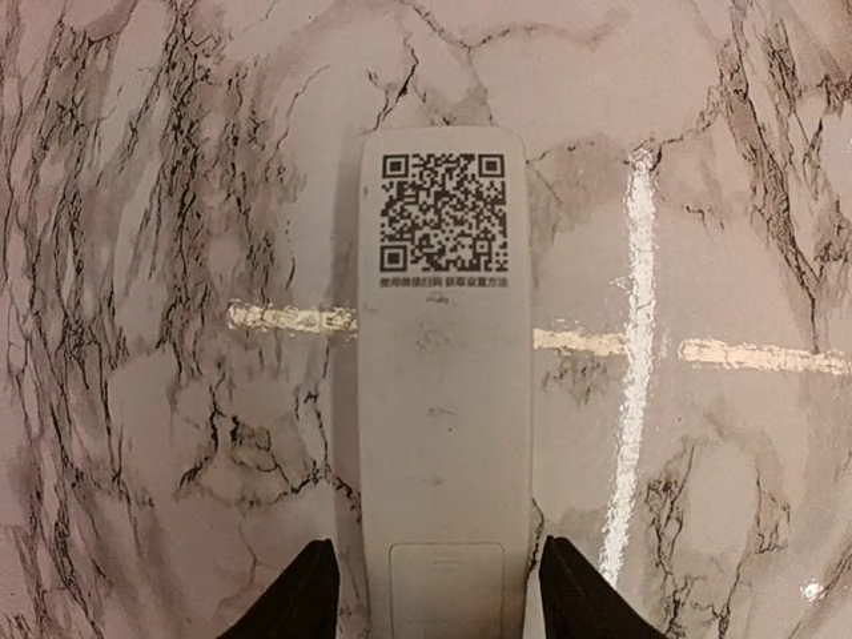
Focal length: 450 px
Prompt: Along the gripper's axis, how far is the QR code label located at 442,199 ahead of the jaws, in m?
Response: Approximately 0.027 metres.

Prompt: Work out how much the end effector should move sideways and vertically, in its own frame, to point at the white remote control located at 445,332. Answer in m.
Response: It's 0.001 metres right and 0.051 metres up in the gripper's frame.

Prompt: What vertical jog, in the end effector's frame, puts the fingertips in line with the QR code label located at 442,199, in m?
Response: For the arm to point straight at the QR code label located at 442,199, its up/down shift in the gripper's own frame is 0.075 metres up.

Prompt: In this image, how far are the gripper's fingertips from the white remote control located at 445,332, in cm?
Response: 5.3 centimetres away.

